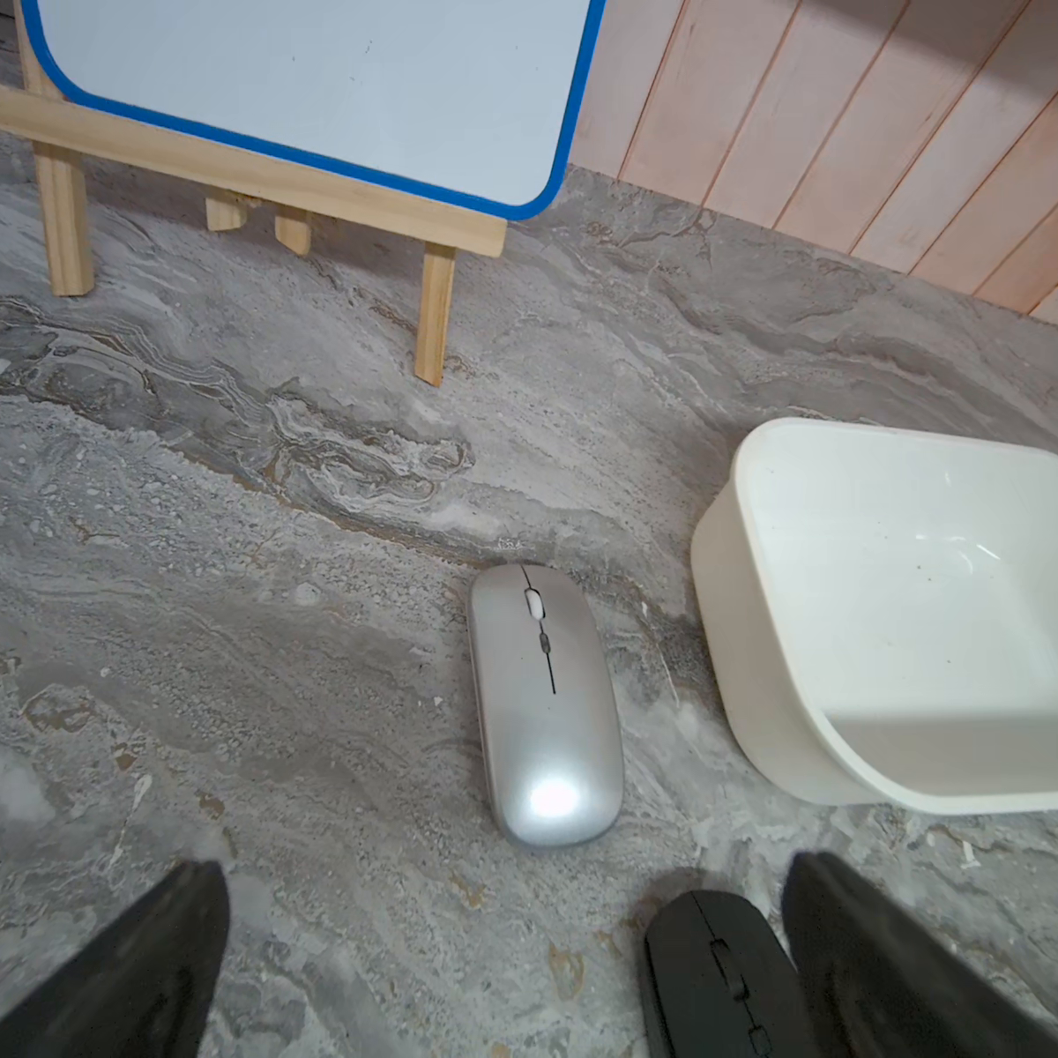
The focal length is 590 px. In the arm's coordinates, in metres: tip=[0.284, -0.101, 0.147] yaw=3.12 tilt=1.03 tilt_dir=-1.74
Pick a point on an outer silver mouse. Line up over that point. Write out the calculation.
Outer silver mouse: pixel (541, 674)
Spot straight below the gripper: (414, 901)
Error right in the image ≈ 0.040 m
Error up in the image ≈ 0.072 m
Image right, in the arm's axes = (cos(yaw), sin(yaw)) = (cos(3.12), sin(3.12)) = (-1.000, 0.022)
Image up, in the arm's axes = (-sin(yaw), cos(yaw)) = (-0.022, -1.000)
Move = error right × image right + error up × image up = 0.040 × (-1.000, 0.022) + 0.072 × (-0.022, -1.000) = (-0.042, -0.071) m
New position = tip + move = (0.284, -0.101) + (-0.042, -0.071) = (0.242, -0.172) m
Distance to move = √((-0.042)² + (-0.071)²) = 0.082 m
Lined up before the move (within 0.02 m)? 0.082 ≥ 0.02, so no
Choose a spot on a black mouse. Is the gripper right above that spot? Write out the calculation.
Black mouse: pixel (718, 979)
Spot straight below the gripper: (414, 901)
Error right in the image ≈ 0.100 m
Error up in the image ≈ -0.022 m
Image right, in the arm's axes = (cos(yaw), sin(yaw)) = (cos(3.12), sin(3.12)) = (-1.000, 0.022)
Image up, in the arm's axes = (-sin(yaw), cos(yaw)) = (-0.022, -1.000)
Move = error right × image right + error up × image up = 0.100 × (-1.000, 0.022) + (-0.022) × (-0.022, -1.000) = (-0.100, 0.024) m
New position = tip + move = (0.284, -0.101) + (-0.100, 0.024) = (0.184, -0.077) m
Distance to move = √((-0.100)² + 0.024²) = 0.103 m
Lined up (within 0.02 m)? 0.103 ≥ 0.02, so no
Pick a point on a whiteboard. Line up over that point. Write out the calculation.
Whiteboard: pixel (424, 97)
Spot straight below the gripper: (414, 901)
Error right in the image ≈ -0.030 m
Error up in the image ≈ 0.259 m
Image right, in the arm's axes = (cos(yaw), sin(yaw)) = (cos(3.12), sin(3.12)) = (-1.000, 0.022)
Image up, in the arm's axes = (-sin(yaw), cos(yaw)) = (-0.022, -1.000)
Move = error right × image right + error up × image up = -0.030 × (-1.000, 0.022) + 0.259 × (-0.022, -1.000) = (0.024, -0.260) m
New position = tip + move = (0.284, -0.101) + (0.024, -0.260) = (0.308, -0.361) m
Distance to move = √(0.024² + (-0.260)²) = 0.261 m
Lined up before the move (within 0.02 m)? 0.261 ≥ 0.02, so no
